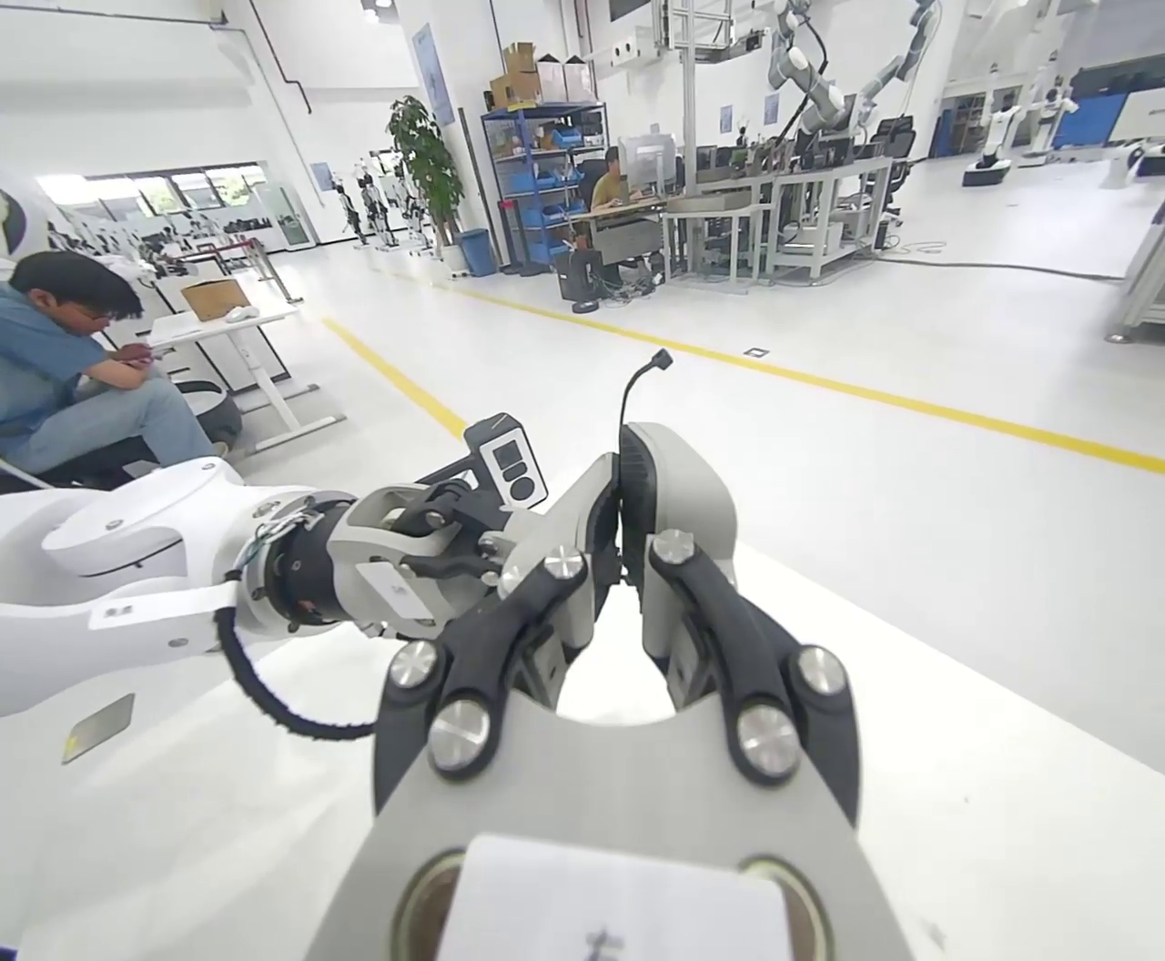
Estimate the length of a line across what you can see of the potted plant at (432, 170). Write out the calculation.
Actual span ~ 51.1 cm
Endpoints: (412, 179), (453, 162)
Span in pixels = sqrt((453 - 412)**2 + (179 - 162)**2) = 44 px
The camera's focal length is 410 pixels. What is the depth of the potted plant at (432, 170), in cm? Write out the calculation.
Distance from the camera = focal length * actual span / span in pixels = 410 * 51.1 / 44 = 476.2 cm
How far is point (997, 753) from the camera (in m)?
0.297
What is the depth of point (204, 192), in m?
4.934
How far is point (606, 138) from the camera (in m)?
4.475
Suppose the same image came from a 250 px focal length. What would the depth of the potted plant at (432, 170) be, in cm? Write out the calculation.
Distance from the camera = focal length * actual span / span in pixels = 250 * 51.1 / 44 = 290.3 cm
